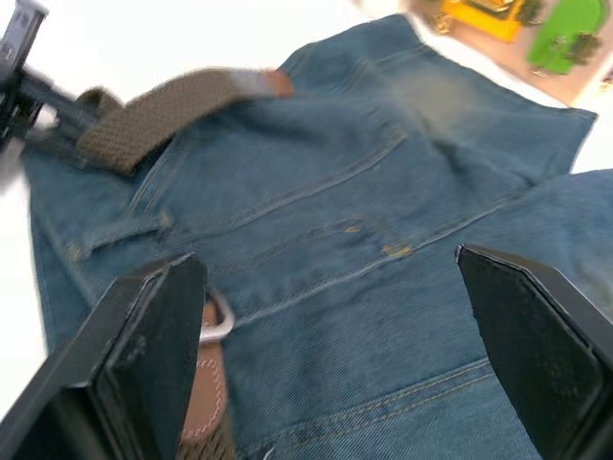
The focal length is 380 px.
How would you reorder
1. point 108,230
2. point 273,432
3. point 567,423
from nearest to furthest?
1. point 567,423
2. point 273,432
3. point 108,230

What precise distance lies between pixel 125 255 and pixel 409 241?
164 millimetres

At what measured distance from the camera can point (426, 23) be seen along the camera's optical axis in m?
0.479

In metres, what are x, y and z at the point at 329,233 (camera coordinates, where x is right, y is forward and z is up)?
(0.015, 0.228, -0.004)

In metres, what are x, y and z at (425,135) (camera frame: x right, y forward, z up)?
(0.097, 0.301, 0.074)

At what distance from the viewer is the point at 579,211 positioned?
10.19 inches

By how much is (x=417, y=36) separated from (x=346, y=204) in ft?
0.983

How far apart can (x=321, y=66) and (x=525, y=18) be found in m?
0.240

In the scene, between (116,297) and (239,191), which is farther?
(239,191)

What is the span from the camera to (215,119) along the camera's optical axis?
275 mm

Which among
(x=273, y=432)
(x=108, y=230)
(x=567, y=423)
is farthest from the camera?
(x=108, y=230)

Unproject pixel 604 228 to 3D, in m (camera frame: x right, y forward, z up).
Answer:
(0.205, 0.253, -0.001)

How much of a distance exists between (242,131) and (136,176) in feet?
0.271

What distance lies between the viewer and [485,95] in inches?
14.25

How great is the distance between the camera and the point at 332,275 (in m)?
0.207

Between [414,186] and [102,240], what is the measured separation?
19.9cm

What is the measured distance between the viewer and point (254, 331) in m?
0.183

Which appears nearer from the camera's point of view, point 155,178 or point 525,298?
point 525,298

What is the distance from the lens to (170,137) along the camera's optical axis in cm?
25.0

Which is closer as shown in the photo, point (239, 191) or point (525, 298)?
point (525, 298)

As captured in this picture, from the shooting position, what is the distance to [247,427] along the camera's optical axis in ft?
0.510

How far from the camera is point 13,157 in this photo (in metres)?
0.257

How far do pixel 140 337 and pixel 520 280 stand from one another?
0.236ft
